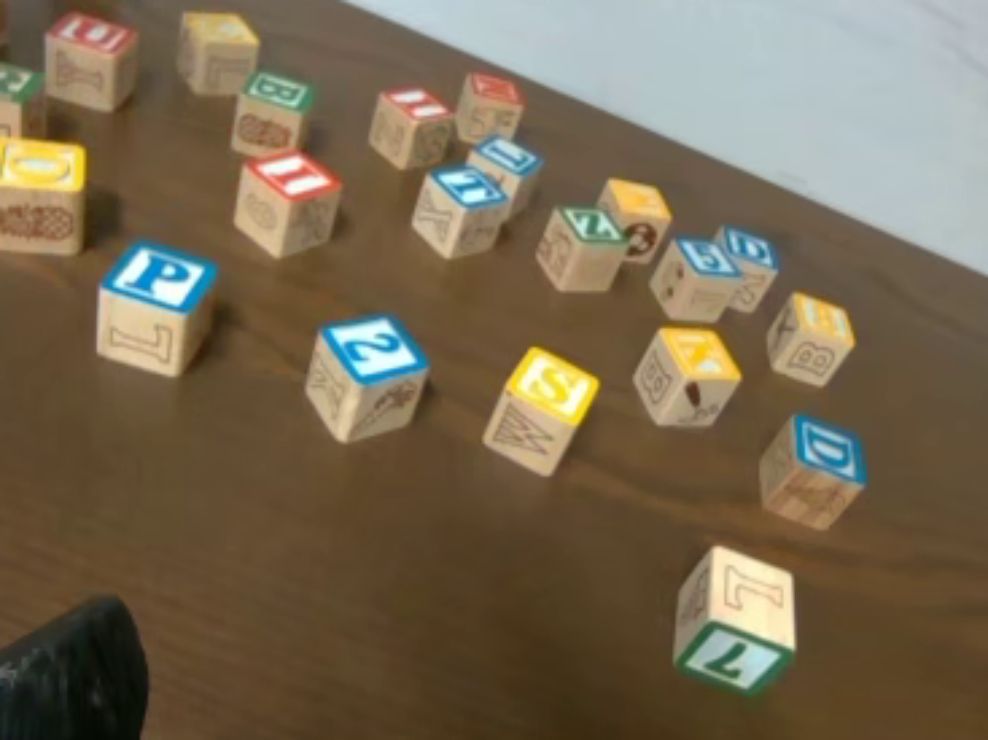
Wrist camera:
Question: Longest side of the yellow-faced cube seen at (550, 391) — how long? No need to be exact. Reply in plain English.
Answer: I make the yellow-faced cube seen at (550, 391) about 41 millimetres.

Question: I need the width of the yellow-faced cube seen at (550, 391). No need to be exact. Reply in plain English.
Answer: Approximately 28 millimetres.

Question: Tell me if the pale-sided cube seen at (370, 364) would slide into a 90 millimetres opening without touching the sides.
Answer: yes

